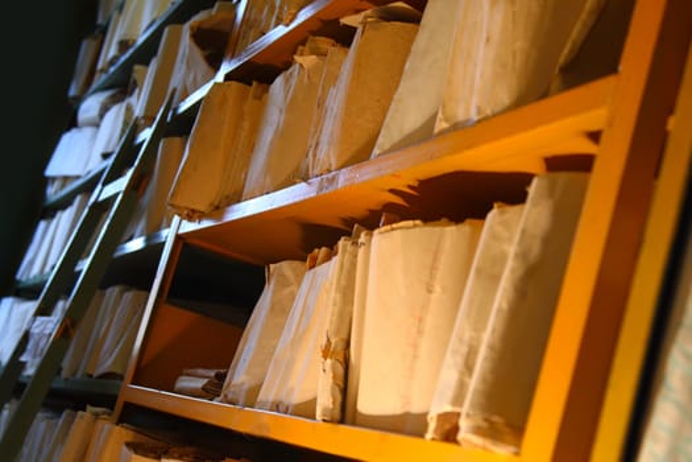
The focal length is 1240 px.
(1) closer to camera: the aged paper folder located at (521, 316) or the shelf board located at (417, 178)? Format: JSON
Solution: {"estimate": "aged paper folder"}
(2) How long is the aged paper folder located at (521, 316) please, in metres? Format: JSON
Solution: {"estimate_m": 0.35}
